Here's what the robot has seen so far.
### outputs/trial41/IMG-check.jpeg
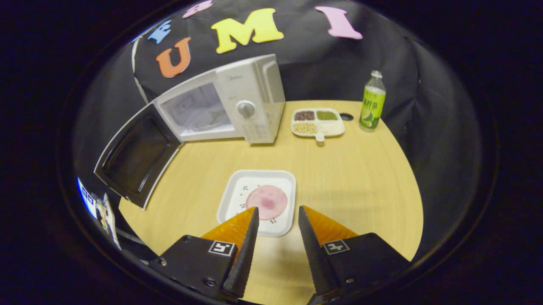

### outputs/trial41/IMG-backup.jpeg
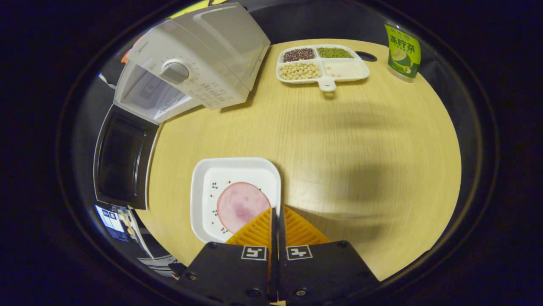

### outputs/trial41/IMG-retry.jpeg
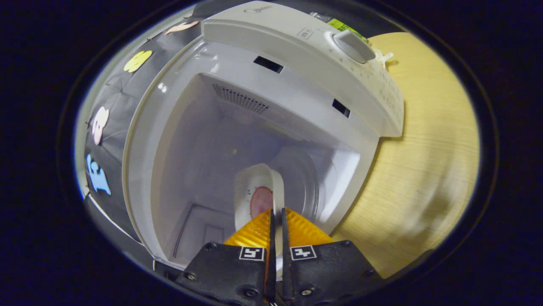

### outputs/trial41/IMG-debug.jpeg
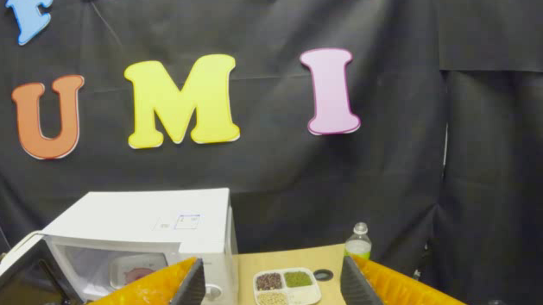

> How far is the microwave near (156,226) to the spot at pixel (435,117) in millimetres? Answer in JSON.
{"estimate_mm": 955}
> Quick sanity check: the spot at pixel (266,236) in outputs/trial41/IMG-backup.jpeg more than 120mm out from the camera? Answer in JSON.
{"estimate": false}
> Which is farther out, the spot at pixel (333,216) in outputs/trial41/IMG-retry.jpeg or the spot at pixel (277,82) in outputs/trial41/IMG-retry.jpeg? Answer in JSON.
{"estimate": "spot at pixel (333,216) in outputs/trial41/IMG-retry.jpeg"}
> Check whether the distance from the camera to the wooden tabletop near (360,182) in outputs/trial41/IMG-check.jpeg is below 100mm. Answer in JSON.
{"estimate": false}
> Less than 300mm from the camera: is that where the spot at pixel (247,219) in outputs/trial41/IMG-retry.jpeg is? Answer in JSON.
{"estimate": true}
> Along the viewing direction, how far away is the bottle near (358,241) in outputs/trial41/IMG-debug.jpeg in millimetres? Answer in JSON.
{"estimate_mm": 556}
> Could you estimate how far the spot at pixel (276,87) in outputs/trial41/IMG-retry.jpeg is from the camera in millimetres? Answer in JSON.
{"estimate_mm": 93}
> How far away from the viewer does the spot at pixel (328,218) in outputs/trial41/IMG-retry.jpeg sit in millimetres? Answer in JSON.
{"estimate_mm": 141}
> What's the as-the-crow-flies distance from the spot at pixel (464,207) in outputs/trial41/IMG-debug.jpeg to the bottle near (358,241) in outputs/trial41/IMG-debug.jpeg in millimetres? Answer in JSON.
{"estimate_mm": 577}
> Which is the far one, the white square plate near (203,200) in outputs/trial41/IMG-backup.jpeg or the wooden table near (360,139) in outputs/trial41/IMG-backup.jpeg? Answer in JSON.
{"estimate": "white square plate"}
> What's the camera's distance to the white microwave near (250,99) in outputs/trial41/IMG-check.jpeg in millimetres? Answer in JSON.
{"estimate_mm": 256}
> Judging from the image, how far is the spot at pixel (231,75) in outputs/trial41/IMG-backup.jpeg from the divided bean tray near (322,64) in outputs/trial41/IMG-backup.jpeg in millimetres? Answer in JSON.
{"estimate_mm": 153}
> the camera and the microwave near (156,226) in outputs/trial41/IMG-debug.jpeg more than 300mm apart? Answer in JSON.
{"estimate": true}
